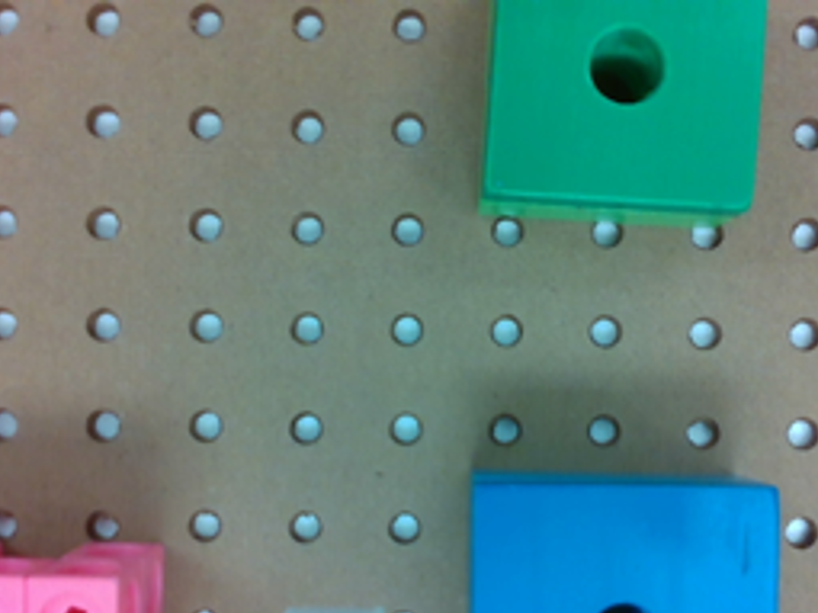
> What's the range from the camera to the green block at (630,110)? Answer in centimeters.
about 21.9 cm
